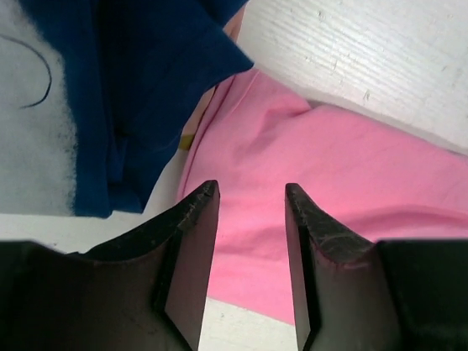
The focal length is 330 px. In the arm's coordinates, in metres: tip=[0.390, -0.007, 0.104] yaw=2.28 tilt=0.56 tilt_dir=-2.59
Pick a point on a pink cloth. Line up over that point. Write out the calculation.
Pink cloth: at (385, 182)
Where the gripper would land: (244, 138)
Gap right in the image ≈ 0.109 m
Gap up in the image ≈ -0.041 m
Image right, in the arm's axes = (cos(yaw), sin(yaw)) = (cos(2.28), sin(2.28)) = (-0.651, 0.759)
Image up, in the arm's axes = (-sin(yaw), cos(yaw)) = (-0.759, -0.651)
Move = gap right · image right + gap up · image up = 0.109 · (-0.651, 0.759) + (-0.041) · (-0.759, -0.651) = (-0.040, 0.109) m
Goal = tip + move = (0.390, -0.007) + (-0.040, 0.109) = (0.350, 0.102) m
Distance to move = √((-0.040)² + 0.109²) = 0.116 m
Lined up already (within 0.02 m)? 0.116 ≥ 0.02, so no
